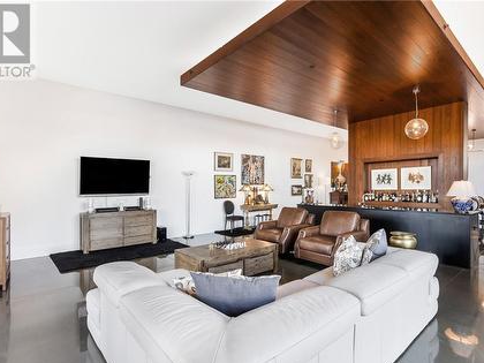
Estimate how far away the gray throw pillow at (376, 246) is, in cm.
240.8
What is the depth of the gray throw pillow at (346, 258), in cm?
235.7
